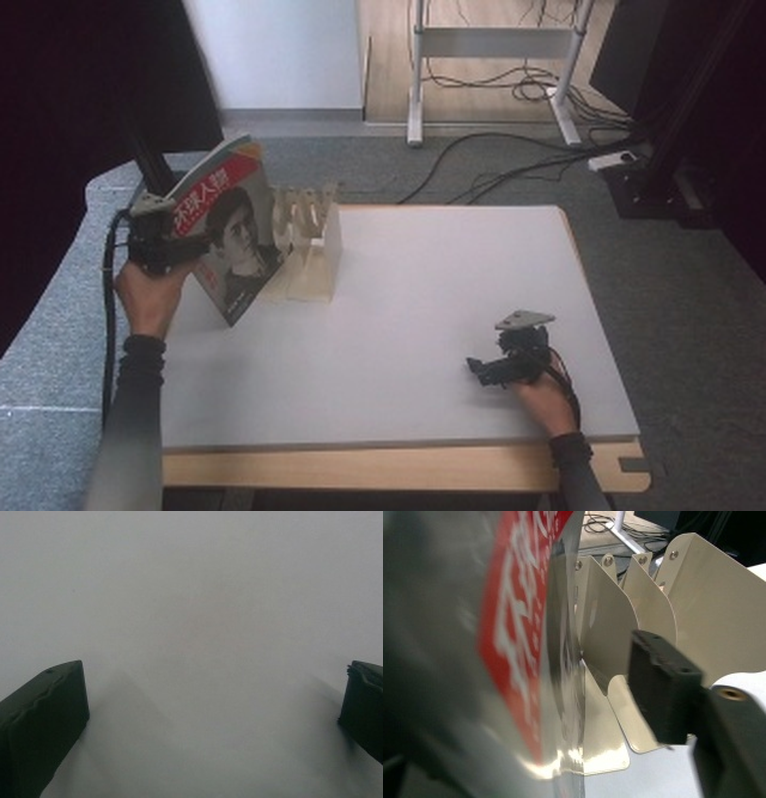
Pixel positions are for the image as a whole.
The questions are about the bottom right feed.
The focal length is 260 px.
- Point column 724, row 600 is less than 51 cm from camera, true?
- Yes.
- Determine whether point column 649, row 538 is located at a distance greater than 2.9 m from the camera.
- No.
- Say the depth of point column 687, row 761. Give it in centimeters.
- Around 28.0 cm.
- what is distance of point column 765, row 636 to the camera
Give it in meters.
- Around 0.209 m.
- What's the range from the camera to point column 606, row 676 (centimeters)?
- Around 30.1 cm.
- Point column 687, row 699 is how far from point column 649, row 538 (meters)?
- Around 2.213 m.
